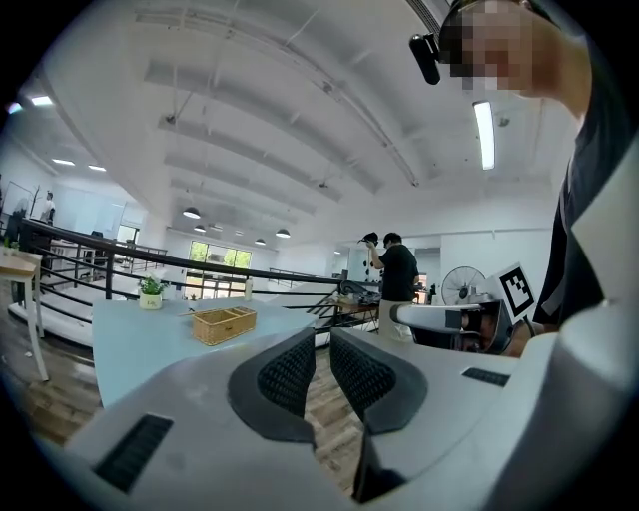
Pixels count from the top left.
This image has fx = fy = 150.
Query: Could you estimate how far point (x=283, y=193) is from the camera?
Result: 5.114 m
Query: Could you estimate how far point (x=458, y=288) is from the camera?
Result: 1.938 m
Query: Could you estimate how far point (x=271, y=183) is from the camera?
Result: 4.518 m
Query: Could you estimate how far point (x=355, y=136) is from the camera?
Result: 2.451 m
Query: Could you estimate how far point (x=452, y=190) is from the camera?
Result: 2.507 m
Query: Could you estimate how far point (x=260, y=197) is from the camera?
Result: 5.190 m
